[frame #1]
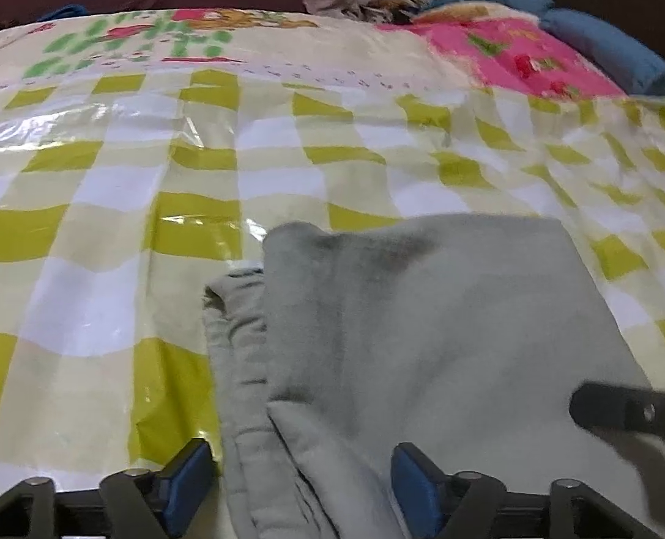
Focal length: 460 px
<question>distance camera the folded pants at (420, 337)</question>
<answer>0.167 metres</answer>
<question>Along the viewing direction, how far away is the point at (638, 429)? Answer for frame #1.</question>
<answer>0.136 metres</answer>
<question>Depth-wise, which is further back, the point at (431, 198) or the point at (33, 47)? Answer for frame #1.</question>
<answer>The point at (33, 47)</answer>
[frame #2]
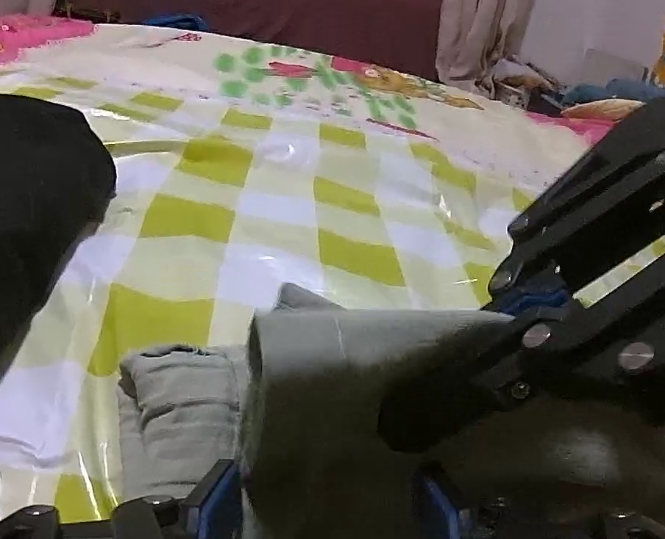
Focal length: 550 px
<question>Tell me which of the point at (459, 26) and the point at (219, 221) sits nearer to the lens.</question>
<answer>The point at (219, 221)</answer>
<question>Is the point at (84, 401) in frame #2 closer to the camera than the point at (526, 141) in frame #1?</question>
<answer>Yes</answer>
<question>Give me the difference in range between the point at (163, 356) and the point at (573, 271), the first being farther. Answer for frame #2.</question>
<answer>0.047 metres</answer>
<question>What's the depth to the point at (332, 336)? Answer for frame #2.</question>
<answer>0.121 metres</answer>
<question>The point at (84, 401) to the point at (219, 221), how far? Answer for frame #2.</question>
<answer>0.158 metres</answer>
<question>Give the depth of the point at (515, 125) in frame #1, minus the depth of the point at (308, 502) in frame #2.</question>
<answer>0.388 metres</answer>
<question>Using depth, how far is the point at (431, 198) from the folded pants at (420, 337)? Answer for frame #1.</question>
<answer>0.174 metres</answer>
